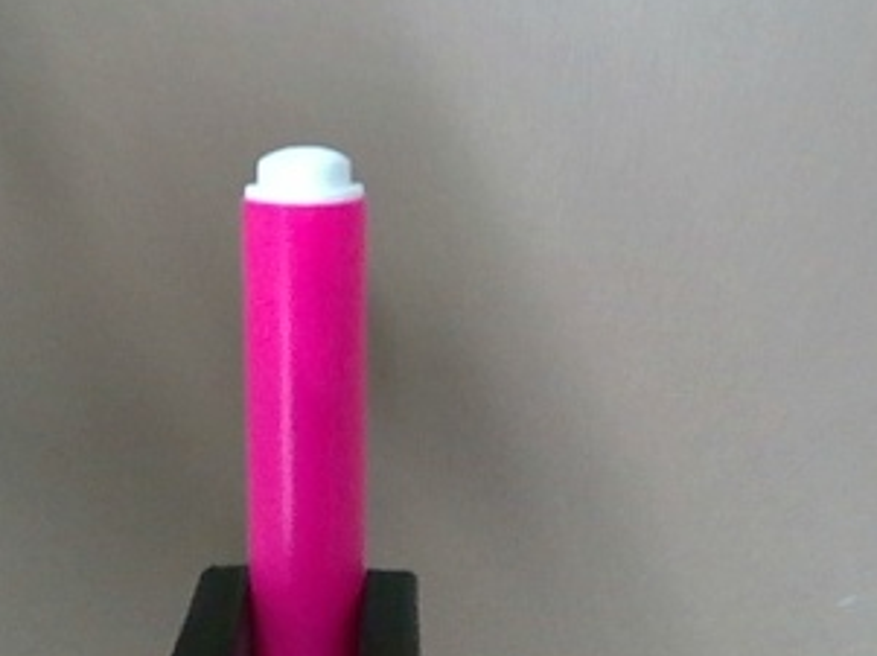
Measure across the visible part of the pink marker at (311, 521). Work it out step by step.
True size ≈ 1.4 cm
Edge pixels: (252, 521), (362, 521)
Size in pixels = 362 - 252 = 110 px
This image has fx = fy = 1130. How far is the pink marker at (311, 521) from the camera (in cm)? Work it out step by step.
Depth = focal length × true size / size in pixels = 1130 × 1.4 / 110 = 14.4 cm
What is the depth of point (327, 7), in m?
0.275
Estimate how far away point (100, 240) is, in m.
0.289
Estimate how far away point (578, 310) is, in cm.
28.5
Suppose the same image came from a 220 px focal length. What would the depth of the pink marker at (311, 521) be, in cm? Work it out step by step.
Depth = focal length × true size / size in pixels = 220 × 1.4 / 110 = 2.8 cm
